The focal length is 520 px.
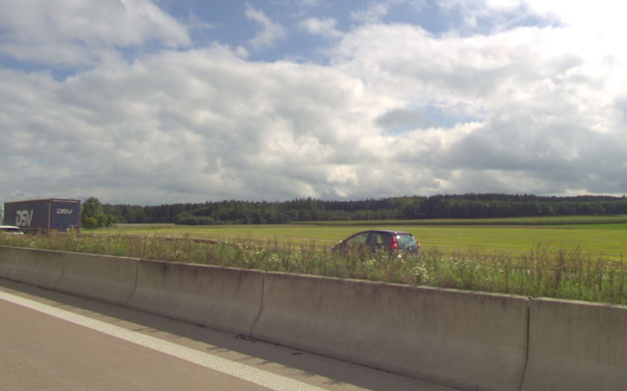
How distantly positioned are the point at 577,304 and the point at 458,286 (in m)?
1.21

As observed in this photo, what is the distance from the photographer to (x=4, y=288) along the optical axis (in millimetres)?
12419

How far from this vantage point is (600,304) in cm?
373

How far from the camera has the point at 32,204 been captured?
49.7 m

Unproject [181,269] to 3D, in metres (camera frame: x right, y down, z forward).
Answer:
(-2.04, 1.13, 8.14)

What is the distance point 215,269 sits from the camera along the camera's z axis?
7344 mm

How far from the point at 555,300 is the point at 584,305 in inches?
9.2

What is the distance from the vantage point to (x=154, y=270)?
8.71 m

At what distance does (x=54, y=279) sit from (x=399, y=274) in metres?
9.28

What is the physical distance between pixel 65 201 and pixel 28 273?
3515 cm

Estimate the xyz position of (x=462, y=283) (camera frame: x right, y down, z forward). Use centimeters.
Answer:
(145, 83, 492)

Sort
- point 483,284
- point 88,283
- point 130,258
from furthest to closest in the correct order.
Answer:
point 88,283, point 130,258, point 483,284

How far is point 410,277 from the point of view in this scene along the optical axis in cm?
534

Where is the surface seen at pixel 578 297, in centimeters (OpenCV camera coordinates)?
(218, 81, 410)

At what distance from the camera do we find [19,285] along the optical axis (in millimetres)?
12829

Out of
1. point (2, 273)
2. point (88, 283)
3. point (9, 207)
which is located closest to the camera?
point (88, 283)

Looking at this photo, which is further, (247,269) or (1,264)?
(1,264)

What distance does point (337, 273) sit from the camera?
5.97 m

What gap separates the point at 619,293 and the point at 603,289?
542 millimetres

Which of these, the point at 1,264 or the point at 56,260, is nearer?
the point at 56,260

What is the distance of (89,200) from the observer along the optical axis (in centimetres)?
4678

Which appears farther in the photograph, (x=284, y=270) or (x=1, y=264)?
(x=1, y=264)

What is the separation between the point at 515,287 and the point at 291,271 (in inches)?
125
